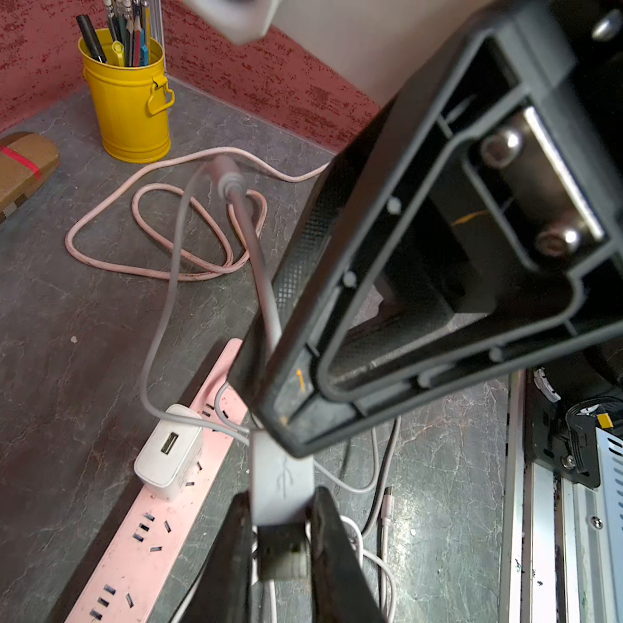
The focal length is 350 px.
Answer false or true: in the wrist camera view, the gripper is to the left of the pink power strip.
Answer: false
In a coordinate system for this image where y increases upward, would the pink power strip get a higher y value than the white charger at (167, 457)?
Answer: no
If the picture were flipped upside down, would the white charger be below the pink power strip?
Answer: yes
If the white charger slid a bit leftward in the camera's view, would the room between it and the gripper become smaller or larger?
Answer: larger
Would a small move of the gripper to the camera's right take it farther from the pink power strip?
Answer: yes
